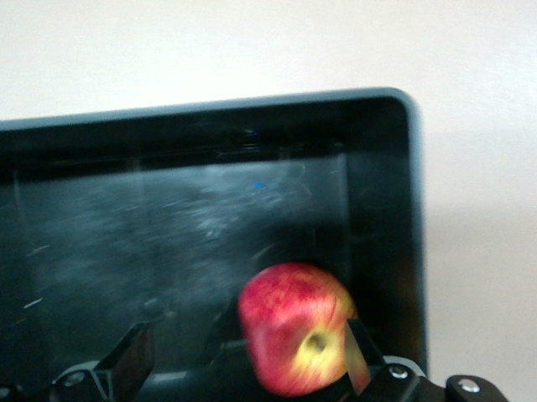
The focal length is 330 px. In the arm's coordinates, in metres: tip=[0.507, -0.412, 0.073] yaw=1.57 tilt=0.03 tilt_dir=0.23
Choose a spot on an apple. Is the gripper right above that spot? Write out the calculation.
Apple: pixel (295, 307)
Going straight down, the gripper lands at: (253, 306)
Gap right in the image ≈ 0.025 m
Gap up in the image ≈ 0.002 m
Image right, in the arm's axes = (cos(yaw), sin(yaw)) = (cos(1.57), sin(1.57)) = (0.001, 1.000)
Image up, in the arm's axes = (-sin(yaw), cos(yaw)) = (-1.000, 0.001)
Move = gap right · image right + gap up · image up = 0.025 · (0.001, 1.000) + 0.002 · (-1.000, 0.001) = (-0.002, 0.025) m
Goal = tip + move = (0.507, -0.412) + (-0.002, 0.025) = (0.505, -0.387) m
Distance to move = √((-0.002)² + 0.025²) = 0.025 m
Lined up (within 0.02 m)? 0.025 ≥ 0.02, so no
